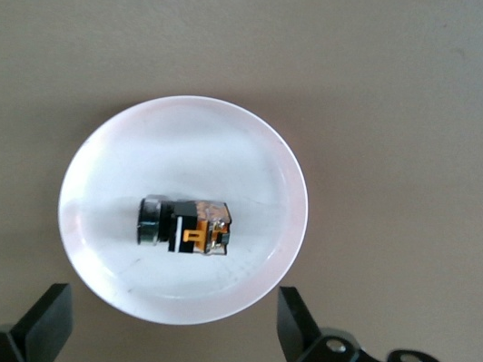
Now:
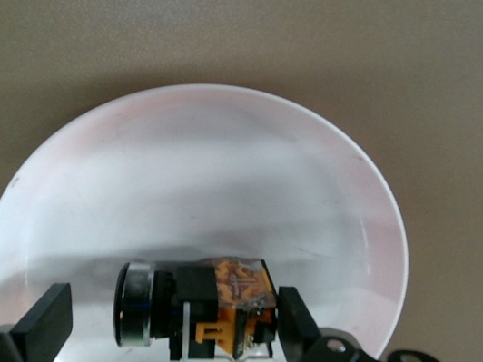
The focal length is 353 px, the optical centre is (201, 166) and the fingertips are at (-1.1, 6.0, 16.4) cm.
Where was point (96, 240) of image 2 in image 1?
[125, 185]
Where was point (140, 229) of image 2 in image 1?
[152, 179]
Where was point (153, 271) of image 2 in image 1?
[160, 204]
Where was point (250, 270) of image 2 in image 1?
[217, 207]
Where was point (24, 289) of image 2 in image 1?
[78, 212]
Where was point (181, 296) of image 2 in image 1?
[176, 213]
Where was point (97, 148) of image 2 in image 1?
[131, 129]
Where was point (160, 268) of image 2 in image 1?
[163, 202]
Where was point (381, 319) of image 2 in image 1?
[294, 239]
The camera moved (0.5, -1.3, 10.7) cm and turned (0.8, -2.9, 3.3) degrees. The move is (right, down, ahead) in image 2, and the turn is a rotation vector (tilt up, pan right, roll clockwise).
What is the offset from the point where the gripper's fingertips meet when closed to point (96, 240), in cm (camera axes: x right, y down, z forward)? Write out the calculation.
In image 1: (125, 185)
Lens distortion: small
With the camera's turn undone = (125, 185) rotated by (-0.8, 2.9, -3.3) degrees = (145, 194)
Shift in x = 145 − 96 = 49 px
Pixels from centre = 145 − 201 = -56 px
Depth = (focal length × move right − pixels from centre × move ahead) ÷ shift = (353 × 0.5 − (-56) × 10.7) ÷ 49 = (176.5 − (-599.2)) ÷ 49 = 775.7 ÷ 49 = 15.8 cm
Right of the camera = (x − centre x) × depth ÷ focal length = (96 − 201) × 15.8 ÷ 353 = -4.7 cm
Down from the camera = (y − centre y) × depth ÷ focal length = (240 − 166) × 15.8 ÷ 353 = 3.3 cm
Offset = (right, down, depth) − fingertips = (-4.7, 3.3, 15.8) − (-1.1, 6.0, 16.4) = (-3.6, -2.7, -0.6) cm
Between the fingers? no
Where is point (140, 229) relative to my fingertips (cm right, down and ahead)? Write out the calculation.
In image 1: (152, 179)
Lens distortion: small
With the camera's turn undone = (152, 179) rotated by (-0.8, 2.9, -3.3) degrees = (171, 186)
Shift in y = 186 − 229 = -43 px
Pixels from centre = 186 − 166 = 20 px
Depth = (focal length × move down − pixels from centre × move ahead) ÷ shift = (353 × (-1.3) − 20 × 10.7) ÷ (-43) = (-458.9 − 214) ÷ (-43) = -672.9 ÷ (-43) = 15.6 cm
Right of the camera = (x − centre x) × depth ÷ focal length = (140 − 201) × 15.6 ÷ 353 = -2.7 cm
Down from the camera = (y − centre y) × depth ÷ focal length = (229 − 166) × 15.6 ÷ 353 = 2.8 cm
Offset = (right, down, depth) − fingertips = (-2.7, 2.8, 15.6) − (-1.1, 6.0, 16.4) = (-1.6, -3.2, -0.8) cm
Between the fingers? no
